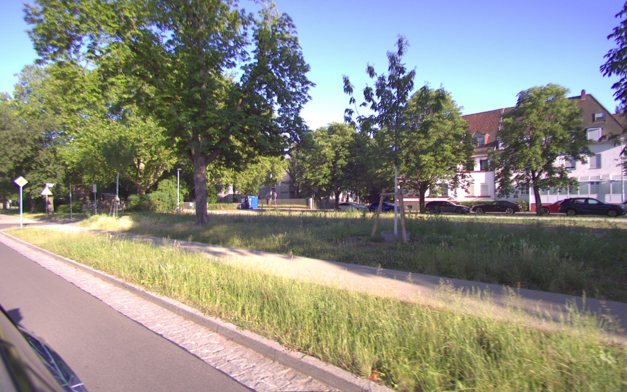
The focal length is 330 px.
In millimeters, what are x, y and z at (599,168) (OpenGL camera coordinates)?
(31833, 2788, -35702)

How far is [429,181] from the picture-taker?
29432 mm

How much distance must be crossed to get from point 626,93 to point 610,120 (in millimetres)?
39413

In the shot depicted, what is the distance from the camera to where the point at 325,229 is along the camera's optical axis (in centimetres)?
1123

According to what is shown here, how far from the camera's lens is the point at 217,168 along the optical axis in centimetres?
1877

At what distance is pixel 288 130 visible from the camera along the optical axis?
55.3 ft

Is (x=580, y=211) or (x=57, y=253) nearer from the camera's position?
(x=57, y=253)

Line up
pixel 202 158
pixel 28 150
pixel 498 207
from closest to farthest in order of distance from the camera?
1. pixel 202 158
2. pixel 28 150
3. pixel 498 207

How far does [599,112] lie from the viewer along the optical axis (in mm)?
37984

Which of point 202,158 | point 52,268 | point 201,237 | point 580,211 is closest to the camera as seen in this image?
point 52,268

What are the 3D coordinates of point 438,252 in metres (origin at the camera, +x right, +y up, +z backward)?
(2.71, -1.17, -6.81)

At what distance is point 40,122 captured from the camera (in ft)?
113

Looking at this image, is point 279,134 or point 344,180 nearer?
point 279,134

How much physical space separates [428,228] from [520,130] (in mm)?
21215

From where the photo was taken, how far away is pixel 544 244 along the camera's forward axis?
23.7 feet

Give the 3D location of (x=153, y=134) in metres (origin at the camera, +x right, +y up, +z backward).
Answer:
(-16.17, 6.10, -33.98)

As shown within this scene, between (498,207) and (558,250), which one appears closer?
(558,250)

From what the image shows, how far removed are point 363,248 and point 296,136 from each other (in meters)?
10.5

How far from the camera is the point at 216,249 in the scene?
32.2 feet

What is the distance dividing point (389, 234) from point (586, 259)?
14.1ft

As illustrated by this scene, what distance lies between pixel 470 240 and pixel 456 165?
23.9m

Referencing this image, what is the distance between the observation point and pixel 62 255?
30.2 feet

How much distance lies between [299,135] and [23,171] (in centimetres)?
3498
